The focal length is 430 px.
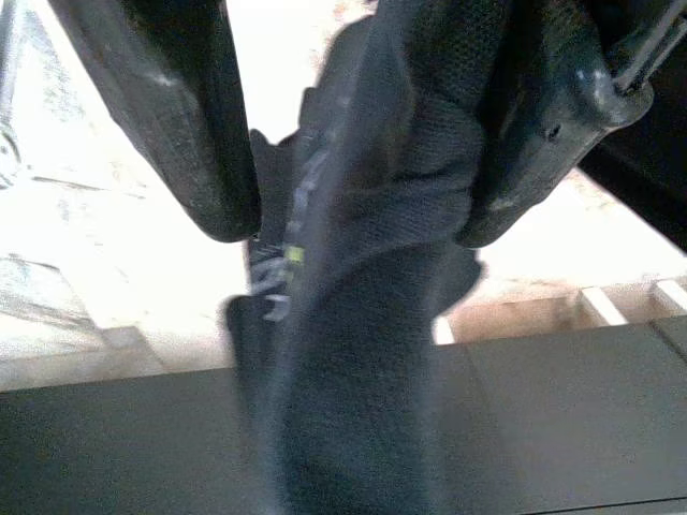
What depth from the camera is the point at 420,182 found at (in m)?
0.069

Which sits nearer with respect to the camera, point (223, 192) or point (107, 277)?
point (223, 192)

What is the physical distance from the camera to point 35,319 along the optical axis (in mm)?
1007

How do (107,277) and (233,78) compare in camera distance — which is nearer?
(233,78)

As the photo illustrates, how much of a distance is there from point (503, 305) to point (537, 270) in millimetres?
120

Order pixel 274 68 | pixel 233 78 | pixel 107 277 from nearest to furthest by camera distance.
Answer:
pixel 233 78, pixel 274 68, pixel 107 277

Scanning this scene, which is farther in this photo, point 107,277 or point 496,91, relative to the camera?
point 107,277

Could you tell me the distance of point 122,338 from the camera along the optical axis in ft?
3.450

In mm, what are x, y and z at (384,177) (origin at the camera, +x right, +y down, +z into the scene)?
(7, -15, 72)

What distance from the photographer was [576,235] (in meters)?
0.963

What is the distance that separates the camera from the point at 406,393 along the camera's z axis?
0.228ft

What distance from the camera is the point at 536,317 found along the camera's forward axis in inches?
43.42

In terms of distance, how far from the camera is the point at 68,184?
81.6cm

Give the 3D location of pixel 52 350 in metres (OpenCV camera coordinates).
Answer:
(-0.731, 0.213, 1.061)

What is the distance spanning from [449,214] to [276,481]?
0.052 metres

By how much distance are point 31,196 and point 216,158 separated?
3.223 feet

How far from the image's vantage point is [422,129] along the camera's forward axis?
2.68 inches

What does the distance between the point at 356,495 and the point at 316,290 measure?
33 mm

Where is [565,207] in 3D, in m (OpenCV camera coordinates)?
(0.482, -0.126, 0.921)

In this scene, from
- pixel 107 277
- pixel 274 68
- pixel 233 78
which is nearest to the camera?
pixel 233 78

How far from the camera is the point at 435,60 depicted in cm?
6.6

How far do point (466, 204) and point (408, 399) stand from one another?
0.035 meters

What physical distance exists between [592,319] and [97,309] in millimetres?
1181
